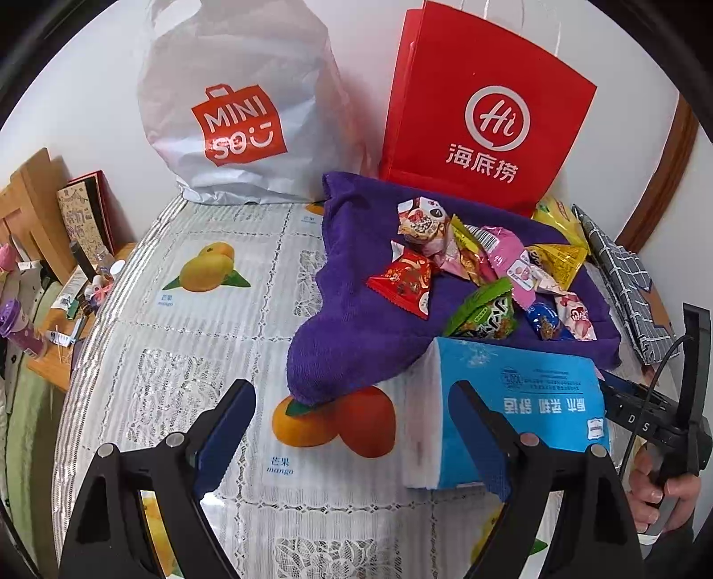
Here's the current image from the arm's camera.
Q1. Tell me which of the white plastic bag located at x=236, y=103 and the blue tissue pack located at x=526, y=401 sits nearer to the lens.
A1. The blue tissue pack sits closer.

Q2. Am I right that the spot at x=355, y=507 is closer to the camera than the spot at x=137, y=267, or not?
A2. Yes.

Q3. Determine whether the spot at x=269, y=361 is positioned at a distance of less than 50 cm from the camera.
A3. Yes.

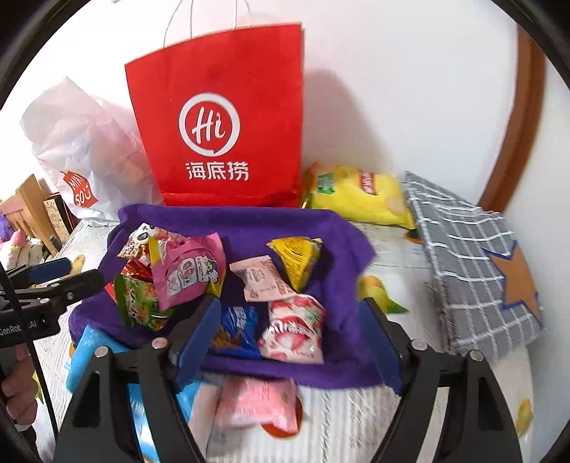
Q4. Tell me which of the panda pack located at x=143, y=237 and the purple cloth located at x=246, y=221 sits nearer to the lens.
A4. The panda pack sits closer.

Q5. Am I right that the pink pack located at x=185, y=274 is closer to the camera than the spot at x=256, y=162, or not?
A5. Yes.

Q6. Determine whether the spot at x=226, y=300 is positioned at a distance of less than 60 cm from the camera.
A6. Yes.

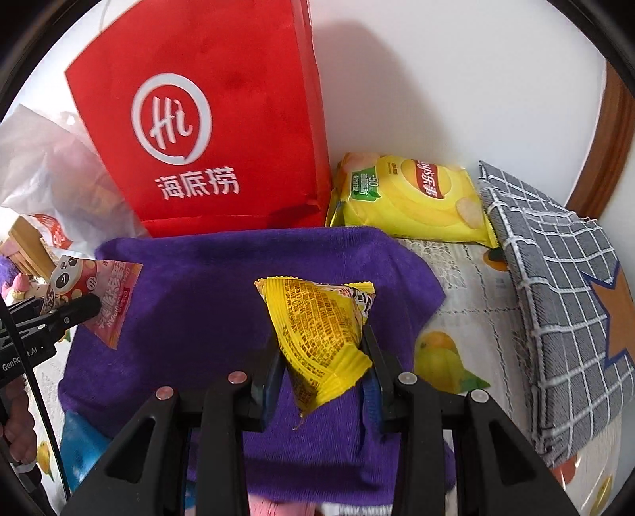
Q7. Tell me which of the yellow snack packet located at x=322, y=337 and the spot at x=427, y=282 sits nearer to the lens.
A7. The yellow snack packet located at x=322, y=337 sits closer.

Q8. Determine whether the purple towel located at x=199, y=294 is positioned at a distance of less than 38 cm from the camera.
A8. Yes.

